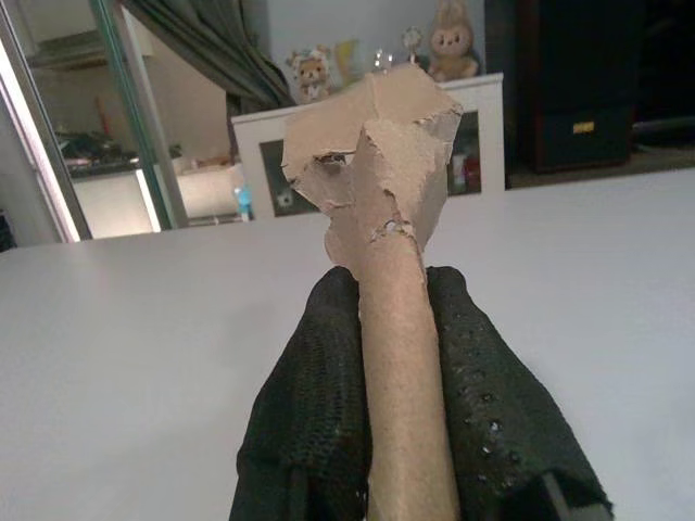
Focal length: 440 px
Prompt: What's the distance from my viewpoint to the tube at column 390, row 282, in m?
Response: approximately 0.077 metres

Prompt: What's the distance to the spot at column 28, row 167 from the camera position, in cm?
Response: approximately 140.4 centimetres

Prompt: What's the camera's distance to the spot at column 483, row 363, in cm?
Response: approximately 6.3 centimetres

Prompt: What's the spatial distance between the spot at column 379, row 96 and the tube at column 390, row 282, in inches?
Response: approximately 3.2 inches

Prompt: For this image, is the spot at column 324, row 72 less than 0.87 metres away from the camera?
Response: nope

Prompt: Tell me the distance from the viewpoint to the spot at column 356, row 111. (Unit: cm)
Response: approximately 13.7 centimetres

